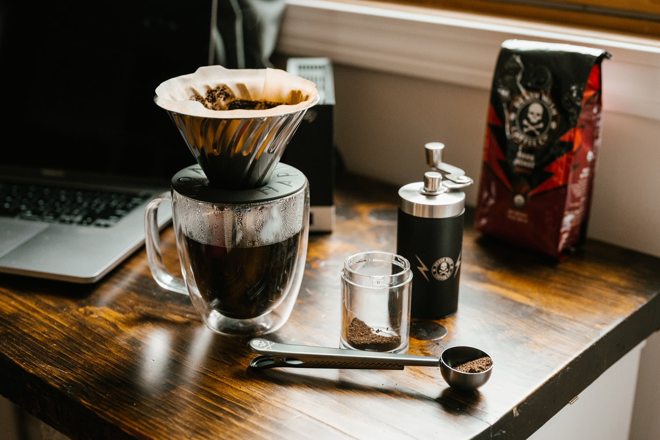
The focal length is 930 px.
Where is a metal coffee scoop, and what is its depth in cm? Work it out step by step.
Position in the image: (368, 359)
Opposite edges: (247, 346), (491, 369)
Size in the image = sqrt((491 - 247)**2 + (369 - 346)**2) = 245 px
Real size ~ 18.2 cm
Depth = focal length * real size / size in the image = 930 * 18.2 / 245 = 69.1 cm
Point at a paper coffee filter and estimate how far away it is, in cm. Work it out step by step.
Position in the image: (241, 88)
Opposite edges: (156, 92), (317, 90)
Size in the image = sqrt((317 - 156)**2 + (92 - 90)**2) = 161 px
Real size ~ 12.6 cm
Depth = focal length * real size / size in the image = 930 * 12.6 / 161 = 72.8 cm
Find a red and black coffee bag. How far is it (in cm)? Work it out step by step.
Position in the image: (542, 146)
Opposite edges: (532, 249), (551, 43)
Size in the image = sqrt((551 - 532)**2 + (249 - 43)**2) = 207 px
Real size ~ 18.9 cm
Depth = focal length * real size / size in the image = 930 * 18.9 / 207 = 84.9 cm
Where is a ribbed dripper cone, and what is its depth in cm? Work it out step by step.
Position in the image: (237, 145)
Opposite edges: (188, 148), (287, 144)
Size in the image = sqrt((287 - 188)**2 + (148 - 144)**2) = 99 px
Real size ~ 7.3 cm
Depth = focal length * real size / size in the image = 930 * 7.3 / 99 = 68.6 cm
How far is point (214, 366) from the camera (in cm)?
70.1
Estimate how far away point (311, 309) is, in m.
0.78
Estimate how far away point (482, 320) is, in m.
0.76
